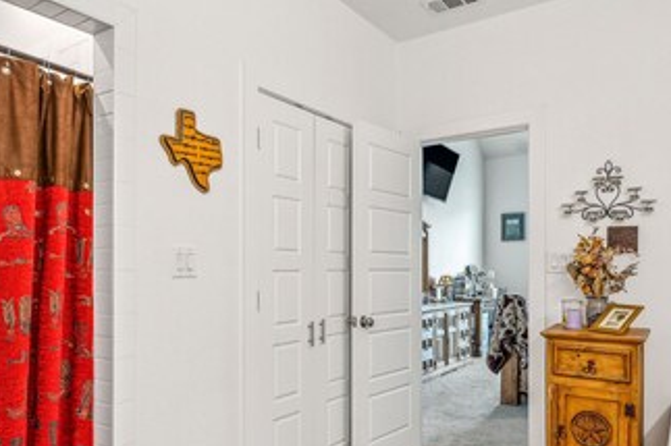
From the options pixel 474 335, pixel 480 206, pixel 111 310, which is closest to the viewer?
pixel 111 310

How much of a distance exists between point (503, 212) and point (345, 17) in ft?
19.0

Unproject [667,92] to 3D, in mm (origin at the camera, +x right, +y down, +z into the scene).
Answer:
(1666, -642, 2966)

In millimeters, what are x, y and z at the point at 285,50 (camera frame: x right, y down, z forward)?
(-257, -841, 2824)

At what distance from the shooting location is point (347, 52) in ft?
10.9

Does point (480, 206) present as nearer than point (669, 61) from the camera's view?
No

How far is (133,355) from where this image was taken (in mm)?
1904

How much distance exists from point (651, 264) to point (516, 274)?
5498mm

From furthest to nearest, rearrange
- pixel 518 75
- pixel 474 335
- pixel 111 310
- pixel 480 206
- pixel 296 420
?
pixel 480 206 → pixel 474 335 → pixel 518 75 → pixel 296 420 → pixel 111 310

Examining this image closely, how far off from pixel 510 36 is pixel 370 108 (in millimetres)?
897

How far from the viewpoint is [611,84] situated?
311 centimetres

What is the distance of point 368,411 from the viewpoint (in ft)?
9.95

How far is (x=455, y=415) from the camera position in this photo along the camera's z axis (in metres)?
4.54

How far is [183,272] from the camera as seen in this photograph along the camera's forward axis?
2.14 m

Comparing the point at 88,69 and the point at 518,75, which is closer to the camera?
the point at 88,69

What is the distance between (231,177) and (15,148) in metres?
0.87

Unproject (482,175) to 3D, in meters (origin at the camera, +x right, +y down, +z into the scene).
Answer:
(2.21, -0.68, 8.64)

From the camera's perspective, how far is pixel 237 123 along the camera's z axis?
2.47m

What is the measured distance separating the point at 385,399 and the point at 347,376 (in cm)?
28

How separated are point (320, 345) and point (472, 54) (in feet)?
6.56

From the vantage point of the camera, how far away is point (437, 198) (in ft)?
23.0

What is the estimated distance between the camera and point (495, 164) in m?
8.66

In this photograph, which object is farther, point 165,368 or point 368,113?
point 368,113
